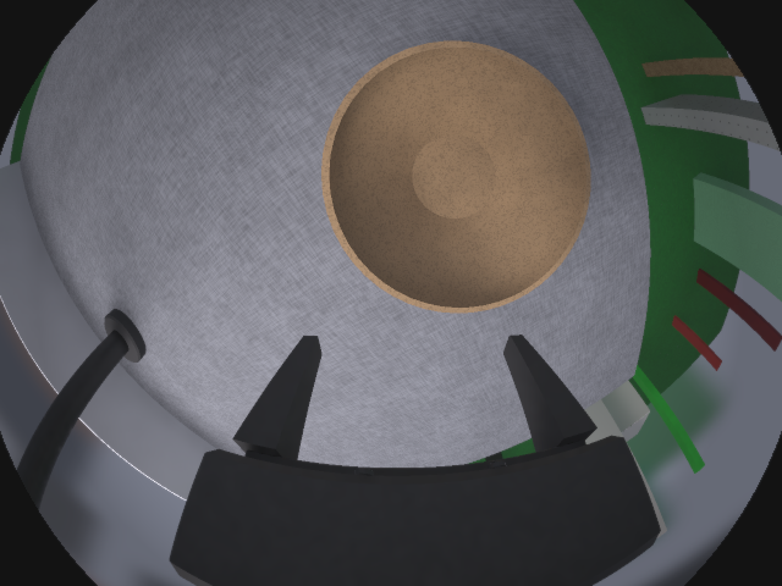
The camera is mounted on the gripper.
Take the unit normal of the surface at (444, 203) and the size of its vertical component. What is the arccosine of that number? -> About 0°.
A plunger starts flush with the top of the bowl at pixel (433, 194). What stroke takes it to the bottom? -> About 48 millimeters.
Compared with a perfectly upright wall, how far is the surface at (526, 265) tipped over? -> About 37°.
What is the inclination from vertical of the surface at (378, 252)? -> About 39°.
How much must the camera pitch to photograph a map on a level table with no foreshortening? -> About 29°.
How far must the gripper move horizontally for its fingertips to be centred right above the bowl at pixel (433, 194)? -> About 76 millimeters.
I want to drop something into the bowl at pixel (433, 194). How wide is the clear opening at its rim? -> About 161 millimeters.
